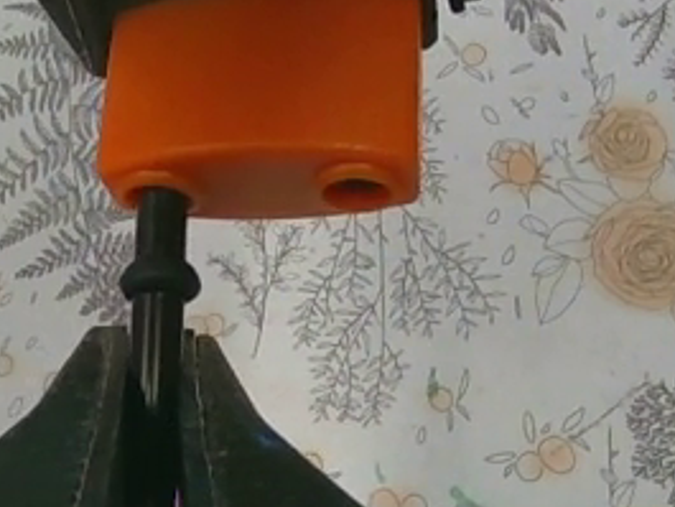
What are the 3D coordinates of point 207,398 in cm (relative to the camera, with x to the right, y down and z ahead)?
(-1.5, 1.6, 11.3)

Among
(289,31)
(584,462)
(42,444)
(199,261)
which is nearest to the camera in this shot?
(42,444)

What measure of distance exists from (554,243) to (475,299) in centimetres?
3.4

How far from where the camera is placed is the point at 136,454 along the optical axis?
12.0 centimetres

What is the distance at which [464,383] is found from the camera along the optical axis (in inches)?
14.45

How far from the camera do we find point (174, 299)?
12.7cm

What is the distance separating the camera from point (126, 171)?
12.8cm

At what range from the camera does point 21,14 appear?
1.382 ft

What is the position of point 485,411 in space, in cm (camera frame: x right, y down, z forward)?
(5.0, 5.5, 36.4)

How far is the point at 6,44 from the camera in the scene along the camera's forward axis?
419 millimetres

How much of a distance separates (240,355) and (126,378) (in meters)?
0.257

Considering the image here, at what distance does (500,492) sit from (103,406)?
0.269 metres

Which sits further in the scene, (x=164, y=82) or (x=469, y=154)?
(x=469, y=154)

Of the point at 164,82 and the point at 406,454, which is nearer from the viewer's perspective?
the point at 164,82

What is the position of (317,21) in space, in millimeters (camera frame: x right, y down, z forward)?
(-3, -30, 129)

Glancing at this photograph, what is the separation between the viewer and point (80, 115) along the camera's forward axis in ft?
1.335

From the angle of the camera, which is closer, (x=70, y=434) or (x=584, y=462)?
(x=70, y=434)

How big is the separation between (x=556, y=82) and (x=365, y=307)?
0.110m

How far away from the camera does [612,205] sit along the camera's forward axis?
0.378m

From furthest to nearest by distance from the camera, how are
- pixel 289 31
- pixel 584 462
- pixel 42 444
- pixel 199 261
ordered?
pixel 199 261
pixel 584 462
pixel 289 31
pixel 42 444

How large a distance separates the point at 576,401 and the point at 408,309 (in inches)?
2.54

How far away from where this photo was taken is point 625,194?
378 mm

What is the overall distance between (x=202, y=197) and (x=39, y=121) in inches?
11.68
